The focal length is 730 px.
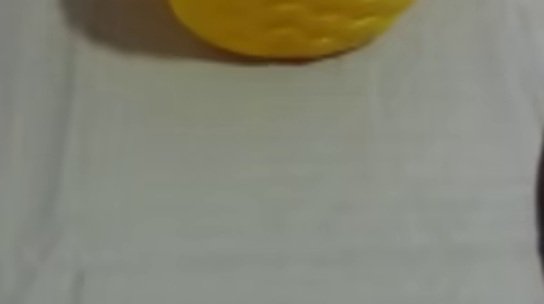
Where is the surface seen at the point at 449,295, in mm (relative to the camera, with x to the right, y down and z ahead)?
(95, 74, 371)

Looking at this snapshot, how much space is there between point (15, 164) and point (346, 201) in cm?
18.2

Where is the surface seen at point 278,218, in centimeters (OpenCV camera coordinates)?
(0.3, 3.5, 38.2)

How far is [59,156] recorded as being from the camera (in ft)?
1.270

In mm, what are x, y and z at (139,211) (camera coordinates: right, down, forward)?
(-69, 31, 376)

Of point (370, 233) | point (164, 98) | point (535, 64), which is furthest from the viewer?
point (535, 64)

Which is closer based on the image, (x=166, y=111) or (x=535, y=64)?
(x=166, y=111)

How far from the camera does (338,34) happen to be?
0.406m

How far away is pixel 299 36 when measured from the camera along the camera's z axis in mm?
400

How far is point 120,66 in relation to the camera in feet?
1.378

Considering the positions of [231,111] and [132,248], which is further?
[231,111]

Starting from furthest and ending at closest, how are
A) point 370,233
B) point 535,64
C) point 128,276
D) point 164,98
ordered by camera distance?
1. point 535,64
2. point 164,98
3. point 370,233
4. point 128,276

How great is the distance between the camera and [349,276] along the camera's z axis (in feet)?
1.215

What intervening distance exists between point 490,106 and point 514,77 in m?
0.032

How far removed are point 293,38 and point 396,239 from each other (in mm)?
123

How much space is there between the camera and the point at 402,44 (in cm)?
44.9

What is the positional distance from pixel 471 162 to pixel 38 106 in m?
0.251

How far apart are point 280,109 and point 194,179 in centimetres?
6.6

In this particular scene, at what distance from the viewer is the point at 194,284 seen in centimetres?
35.9

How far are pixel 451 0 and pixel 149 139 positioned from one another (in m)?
0.224

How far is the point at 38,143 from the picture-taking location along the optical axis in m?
0.390

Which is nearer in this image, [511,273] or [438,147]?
[511,273]

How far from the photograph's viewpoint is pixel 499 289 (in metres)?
0.375
